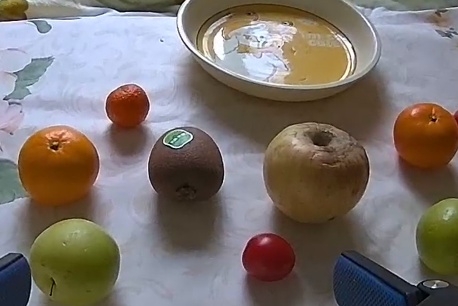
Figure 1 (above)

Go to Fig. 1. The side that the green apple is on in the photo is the left.
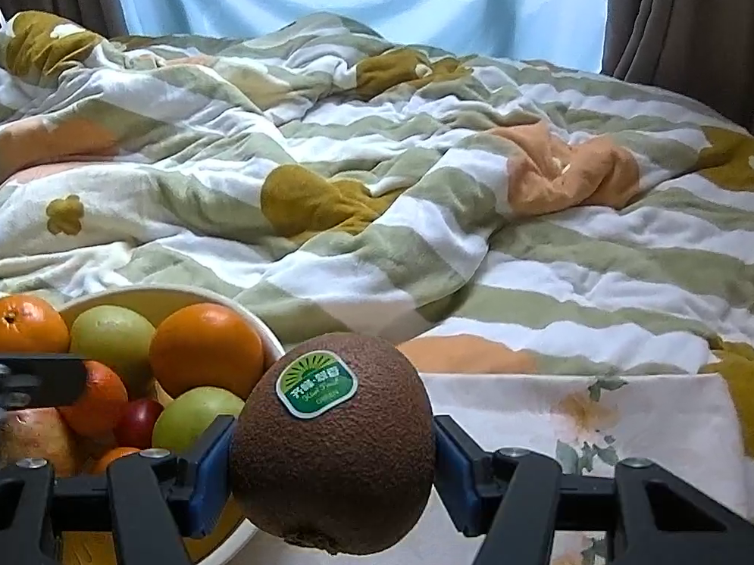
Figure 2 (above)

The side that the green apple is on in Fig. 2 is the left.
